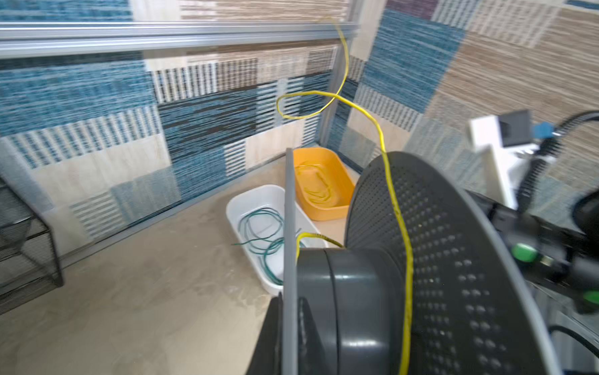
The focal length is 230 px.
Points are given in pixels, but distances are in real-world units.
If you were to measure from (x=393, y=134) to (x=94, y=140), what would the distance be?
0.752 metres

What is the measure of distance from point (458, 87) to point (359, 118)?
29.0 cm

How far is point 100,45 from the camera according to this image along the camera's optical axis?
0.970ft

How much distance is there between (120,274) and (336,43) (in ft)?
2.625

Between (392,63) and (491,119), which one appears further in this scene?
(392,63)

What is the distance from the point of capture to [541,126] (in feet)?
0.700

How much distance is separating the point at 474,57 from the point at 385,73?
0.211 meters

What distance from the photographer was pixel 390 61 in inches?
25.38

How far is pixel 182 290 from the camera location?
450 mm

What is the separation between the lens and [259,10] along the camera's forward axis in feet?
1.556

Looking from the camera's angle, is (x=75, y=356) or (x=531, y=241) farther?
(x=75, y=356)

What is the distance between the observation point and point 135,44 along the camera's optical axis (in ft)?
1.051

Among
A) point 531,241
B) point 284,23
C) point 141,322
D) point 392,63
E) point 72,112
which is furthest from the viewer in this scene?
point 392,63

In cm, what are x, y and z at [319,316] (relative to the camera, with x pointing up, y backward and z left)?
(-6.0, -11.4, -1.0)

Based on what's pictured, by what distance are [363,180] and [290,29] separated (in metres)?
0.450

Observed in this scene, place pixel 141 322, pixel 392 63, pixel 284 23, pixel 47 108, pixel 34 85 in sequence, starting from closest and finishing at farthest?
pixel 34 85, pixel 47 108, pixel 141 322, pixel 284 23, pixel 392 63

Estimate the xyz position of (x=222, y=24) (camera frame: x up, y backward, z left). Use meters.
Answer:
(0.276, -0.397, 0.140)

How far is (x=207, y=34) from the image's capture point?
387mm

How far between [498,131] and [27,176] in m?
0.659

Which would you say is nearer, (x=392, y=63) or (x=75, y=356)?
(x=75, y=356)

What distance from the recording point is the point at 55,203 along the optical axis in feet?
1.339

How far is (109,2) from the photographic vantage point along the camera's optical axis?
1.025 feet

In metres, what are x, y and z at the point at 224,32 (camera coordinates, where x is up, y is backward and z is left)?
(0.262, -0.397, 0.136)
